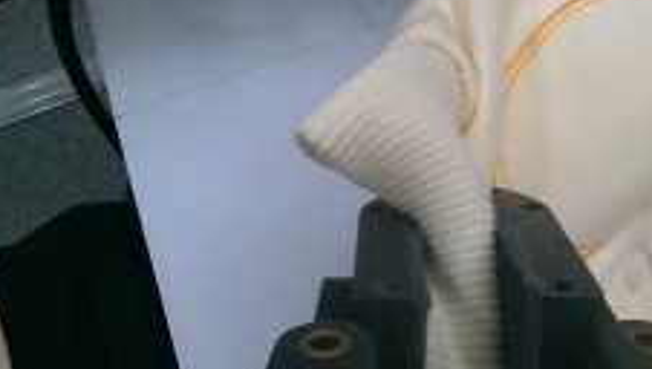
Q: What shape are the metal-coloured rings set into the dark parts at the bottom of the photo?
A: Round
Q: What's the range from the camera to the ribbed cuff seen at (460,281), in centimetres? Digits only.
A: 9.1
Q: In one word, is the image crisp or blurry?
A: Blurry
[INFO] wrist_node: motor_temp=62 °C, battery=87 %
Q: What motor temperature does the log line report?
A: 62 °C
Q: I need to know which of the point at (197,171) and the point at (119,76) is farther from the camera.
A: point at (119,76)
Q: Report the depth value at the point at (246,356). (Unit: centimetres) Digits only.
A: 18.8
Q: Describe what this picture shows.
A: A dark gripper holds the ribbed part of a cream garment with yellow-orange stitching, above a pale tabletop.
